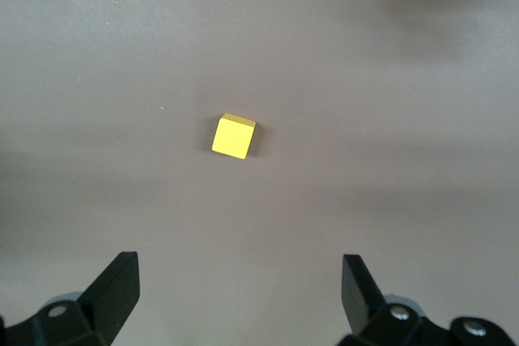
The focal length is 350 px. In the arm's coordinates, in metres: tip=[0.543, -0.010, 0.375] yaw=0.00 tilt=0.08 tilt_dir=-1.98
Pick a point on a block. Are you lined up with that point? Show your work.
Block: at (233, 137)
Where the gripper would land: (264, 130)
Gap right in the picture ≈ -0.043 m
Gap up in the picture ≈ -0.002 m
Picture right, in the arm's axes = (cos(yaw), sin(yaw)) = (cos(0.00), sin(0.00)) = (1.000, 0.000)
Picture up, in the arm's axes = (-sin(yaw), cos(yaw)) = (0.000, 1.000)
Move = gap right × picture right + gap up × picture up = -0.043 × (1.000, 0.000) + (-0.002) × (0.000, 1.000) = (-0.043, -0.002) m
Target = tip + move = (0.543, -0.010) + (-0.043, -0.002) = (0.500, -0.012) m
Length of the move = √((-0.043)² + (-0.002)²) = 0.043 m
Lined up (within 0.02 m)? 0.043 ≥ 0.02, so no
